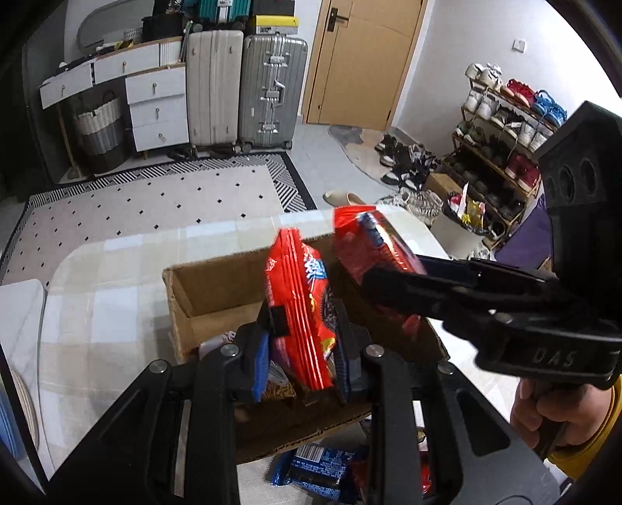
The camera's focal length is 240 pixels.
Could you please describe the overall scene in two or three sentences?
A handheld gripper holds a shiny red snack packet above an open cardboard box on a table with a pale checked cloth. Another black gripper on the right, with a person's hand near it, is at a second red packet. Behind the table are a wooden door, two upright suitcases, a white set of drawers, a patterned rug and a rack full of shoes.
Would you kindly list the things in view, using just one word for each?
Grippers, packets, box, table, tablecloth, hand, suitcases, drawers, door, rug, shoes, rack
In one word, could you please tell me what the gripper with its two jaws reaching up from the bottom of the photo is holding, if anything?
Packet
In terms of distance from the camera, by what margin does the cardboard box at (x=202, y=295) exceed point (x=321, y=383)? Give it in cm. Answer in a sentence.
Compared with point (x=321, y=383), the cardboard box at (x=202, y=295) is farther from the lens by 13.8 centimeters.
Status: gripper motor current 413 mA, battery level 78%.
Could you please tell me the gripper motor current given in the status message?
It is 413 mA.
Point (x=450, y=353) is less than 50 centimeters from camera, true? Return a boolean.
True
